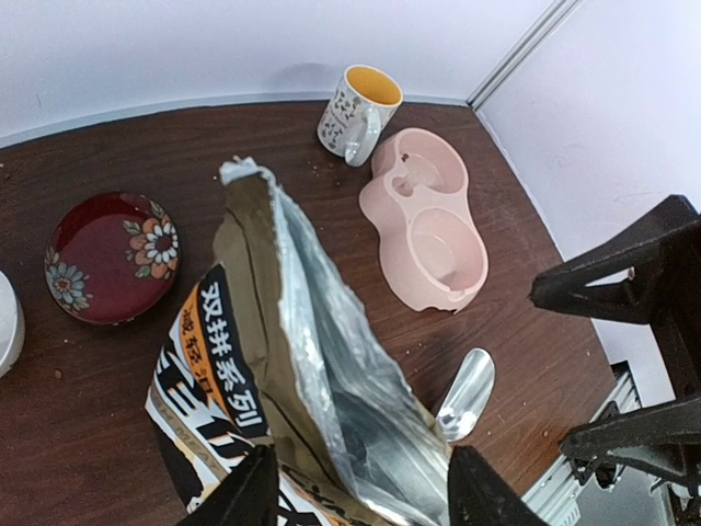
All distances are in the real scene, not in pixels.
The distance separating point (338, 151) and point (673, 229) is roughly 46.9 centimeters.
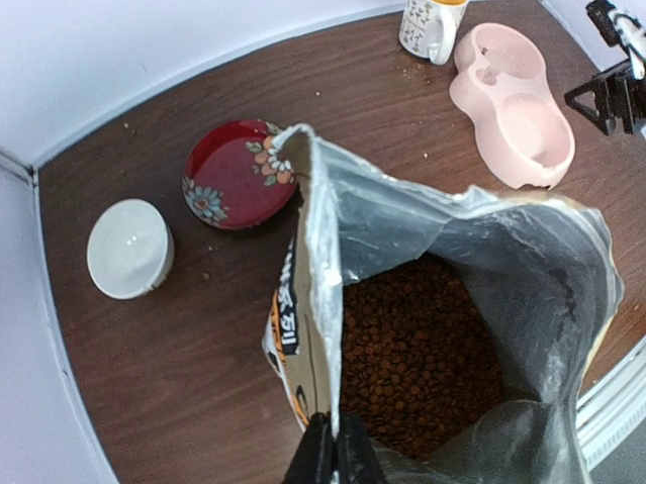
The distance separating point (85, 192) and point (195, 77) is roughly 25.4 centimeters.
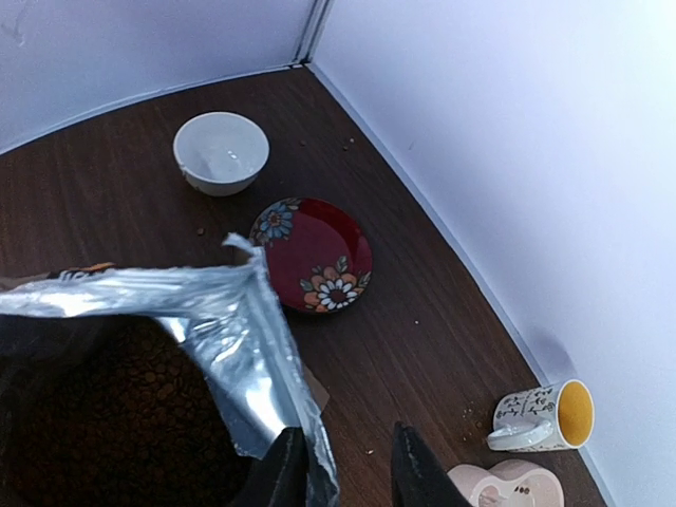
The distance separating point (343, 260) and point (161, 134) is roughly 31.9 centimeters.
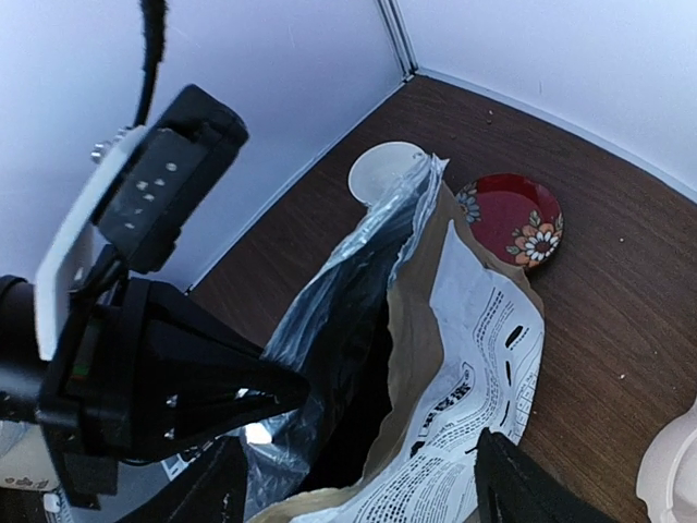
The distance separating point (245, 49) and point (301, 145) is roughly 22.2 centimeters.
